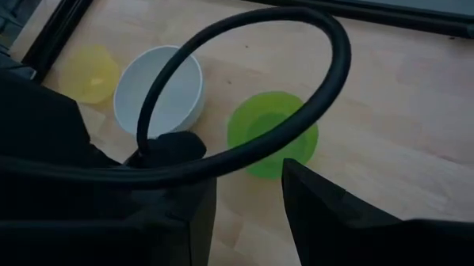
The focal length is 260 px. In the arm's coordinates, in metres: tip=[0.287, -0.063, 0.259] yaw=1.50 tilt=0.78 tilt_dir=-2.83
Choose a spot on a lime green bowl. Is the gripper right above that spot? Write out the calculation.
Lime green bowl: pixel (269, 108)
Where the gripper would land: (299, 202)
Offset right in the picture ~ -0.030 m
Offset up in the picture ~ 0.135 m
Picture right, in the arm's axes = (cos(yaw), sin(yaw)) = (cos(1.50), sin(1.50)) = (0.071, 0.997)
Picture up, in the arm's axes = (-sin(yaw), cos(yaw)) = (-0.997, 0.071)
Move = offset right * picture right + offset up * picture up = -0.030 * (0.071, 0.997) + 0.135 * (-0.997, 0.071) = (-0.137, -0.020) m
New position = tip + move = (0.287, -0.063) + (-0.137, -0.020) = (0.150, -0.083) m
Distance to move = sqrt((-0.137)**2 + (-0.020)**2) = 0.138 m
Lined up (within 0.02 m)? 0.138 >= 0.02, so no
